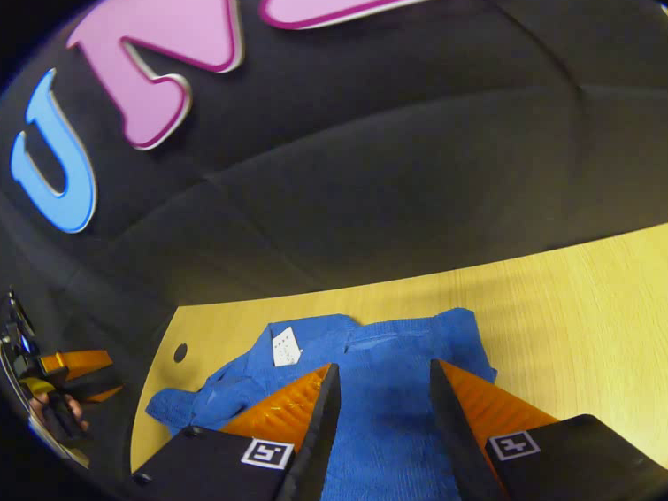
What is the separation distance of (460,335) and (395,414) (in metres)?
0.112

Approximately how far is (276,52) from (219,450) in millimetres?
232

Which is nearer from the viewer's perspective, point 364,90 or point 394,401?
point 364,90

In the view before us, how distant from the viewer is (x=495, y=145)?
0.582ft

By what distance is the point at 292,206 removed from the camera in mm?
277

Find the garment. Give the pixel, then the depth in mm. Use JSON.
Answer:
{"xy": [380, 408], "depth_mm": 236}

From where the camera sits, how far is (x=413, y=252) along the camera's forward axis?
0.314 m

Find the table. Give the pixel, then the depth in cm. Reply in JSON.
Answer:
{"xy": [600, 337], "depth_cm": 16.7}

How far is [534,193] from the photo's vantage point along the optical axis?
0.677ft

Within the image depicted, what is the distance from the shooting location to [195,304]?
60.5 cm

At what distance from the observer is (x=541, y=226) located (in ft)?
0.783

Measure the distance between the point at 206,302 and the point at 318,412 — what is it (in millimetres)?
559

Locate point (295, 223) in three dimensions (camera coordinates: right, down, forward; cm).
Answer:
(-4.2, -3.2, 29.9)

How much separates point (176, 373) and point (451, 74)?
2.241 feet

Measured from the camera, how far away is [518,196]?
21.4cm

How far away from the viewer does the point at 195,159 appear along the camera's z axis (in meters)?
0.236

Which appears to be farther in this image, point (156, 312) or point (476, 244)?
point (156, 312)

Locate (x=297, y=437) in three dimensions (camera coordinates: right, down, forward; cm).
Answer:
(-1.5, 7.2, 7.8)
